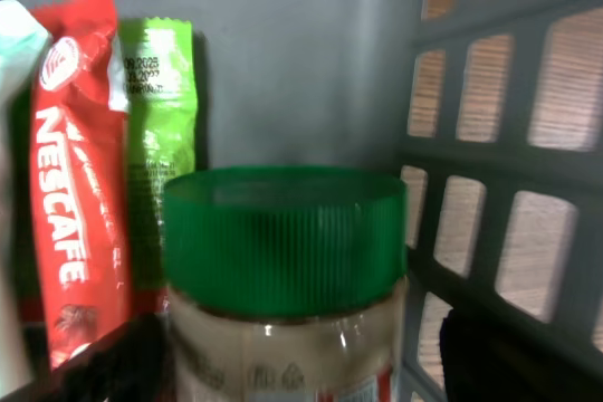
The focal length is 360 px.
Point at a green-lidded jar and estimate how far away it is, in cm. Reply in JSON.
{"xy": [286, 260], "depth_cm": 7.5}
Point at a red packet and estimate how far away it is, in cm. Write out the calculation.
Pixel: (80, 104)
Edge pixels: (30, 184), (123, 183)
Span in pixels = √((123 - 30)² + (184 - 183)²) = 93 px
Real span ≈ 2.4 cm
Depth = focal length · real span / span in pixels = 360 · 2.4 / 93 = 9.3 cm
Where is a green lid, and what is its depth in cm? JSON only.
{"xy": [284, 235], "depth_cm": 7.4}
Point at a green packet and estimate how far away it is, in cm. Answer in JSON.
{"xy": [158, 38], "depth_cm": 11.1}
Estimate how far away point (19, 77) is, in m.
0.093
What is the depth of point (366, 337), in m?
0.083
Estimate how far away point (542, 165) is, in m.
0.079
